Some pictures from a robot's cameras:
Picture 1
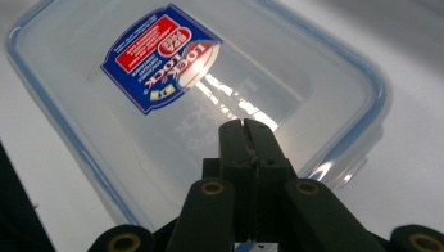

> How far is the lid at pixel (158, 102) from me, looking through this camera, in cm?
Maybe 13.1 centimetres.
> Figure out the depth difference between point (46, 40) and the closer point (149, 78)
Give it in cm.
2.7 centimetres more distance.
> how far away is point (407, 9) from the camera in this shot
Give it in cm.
Around 20.7 centimetres.
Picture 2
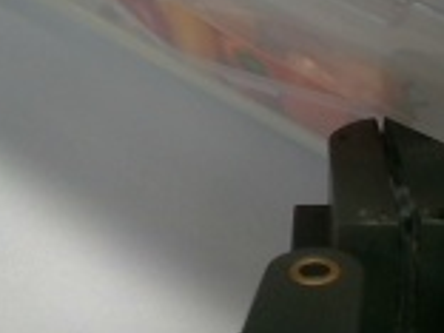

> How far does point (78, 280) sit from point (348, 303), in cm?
Best guess: 9.8 centimetres.
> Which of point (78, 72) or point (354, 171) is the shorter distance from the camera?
Point (354, 171) is closer.
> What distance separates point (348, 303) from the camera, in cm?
About 6.5 centimetres from the camera.
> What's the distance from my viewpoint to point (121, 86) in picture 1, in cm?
13.8 centimetres or so.
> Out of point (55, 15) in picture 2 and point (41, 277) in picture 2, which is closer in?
Should be point (41, 277) in picture 2.
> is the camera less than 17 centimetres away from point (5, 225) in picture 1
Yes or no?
no
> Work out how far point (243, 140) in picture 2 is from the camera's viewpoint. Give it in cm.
About 16.0 centimetres from the camera.
